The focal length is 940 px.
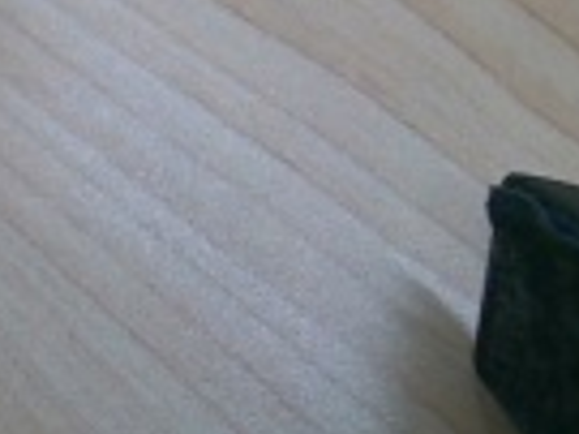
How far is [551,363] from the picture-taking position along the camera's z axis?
8.7 centimetres

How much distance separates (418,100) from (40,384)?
0.061m

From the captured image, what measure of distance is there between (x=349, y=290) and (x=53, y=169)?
3.8 cm

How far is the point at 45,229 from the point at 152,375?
2.1 cm

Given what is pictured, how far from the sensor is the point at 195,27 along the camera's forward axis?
0.412 ft

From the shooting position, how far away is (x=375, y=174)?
0.398 feet

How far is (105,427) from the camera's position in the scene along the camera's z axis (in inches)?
3.92

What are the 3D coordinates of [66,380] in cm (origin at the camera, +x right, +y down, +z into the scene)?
(-2.4, 1.8, 10.1)

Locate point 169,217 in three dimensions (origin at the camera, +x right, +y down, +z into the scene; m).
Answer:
(-0.015, 0.000, 0.112)

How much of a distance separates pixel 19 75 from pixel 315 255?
1.72 inches

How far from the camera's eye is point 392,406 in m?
0.108

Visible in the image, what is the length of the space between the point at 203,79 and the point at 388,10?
0.094ft

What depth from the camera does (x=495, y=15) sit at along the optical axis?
0.450 ft

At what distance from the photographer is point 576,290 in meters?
0.083

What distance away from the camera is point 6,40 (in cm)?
11.8

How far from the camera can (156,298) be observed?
0.107m

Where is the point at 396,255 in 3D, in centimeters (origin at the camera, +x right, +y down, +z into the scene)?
(1.2, 0.4, 11.7)
